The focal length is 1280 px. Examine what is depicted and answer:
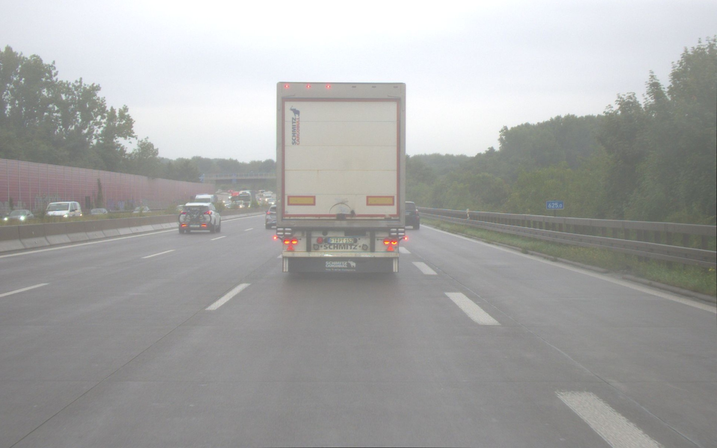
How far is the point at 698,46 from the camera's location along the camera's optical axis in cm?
4233

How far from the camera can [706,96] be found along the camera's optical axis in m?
39.9

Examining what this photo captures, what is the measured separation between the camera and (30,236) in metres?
41.4

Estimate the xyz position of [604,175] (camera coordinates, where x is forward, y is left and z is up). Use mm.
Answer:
(54123, -10513, 1838)

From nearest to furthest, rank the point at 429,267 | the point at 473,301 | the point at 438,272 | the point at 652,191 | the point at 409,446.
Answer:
1. the point at 409,446
2. the point at 473,301
3. the point at 438,272
4. the point at 429,267
5. the point at 652,191

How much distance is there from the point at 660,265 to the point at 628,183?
25.5 m

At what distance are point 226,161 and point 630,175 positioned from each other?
98.3ft

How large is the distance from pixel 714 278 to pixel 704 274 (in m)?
1.08

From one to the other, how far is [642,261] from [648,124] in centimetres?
2139

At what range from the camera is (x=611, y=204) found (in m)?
51.8

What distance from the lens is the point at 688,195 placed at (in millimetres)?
41078

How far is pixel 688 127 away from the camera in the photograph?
1636 inches

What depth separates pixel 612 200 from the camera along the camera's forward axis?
5251cm

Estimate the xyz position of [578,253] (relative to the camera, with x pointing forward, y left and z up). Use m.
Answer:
(35.04, -6.08, -0.93)

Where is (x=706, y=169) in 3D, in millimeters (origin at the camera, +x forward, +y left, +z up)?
(40359, -11061, 1566)

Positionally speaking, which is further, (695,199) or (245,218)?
(695,199)

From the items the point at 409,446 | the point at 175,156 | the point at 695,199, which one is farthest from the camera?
the point at 695,199

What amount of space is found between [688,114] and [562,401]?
103ft

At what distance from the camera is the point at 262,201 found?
24.6 metres

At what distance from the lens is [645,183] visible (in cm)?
4945

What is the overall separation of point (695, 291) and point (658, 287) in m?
2.05

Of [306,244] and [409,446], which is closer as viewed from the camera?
[409,446]

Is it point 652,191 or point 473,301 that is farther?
point 652,191
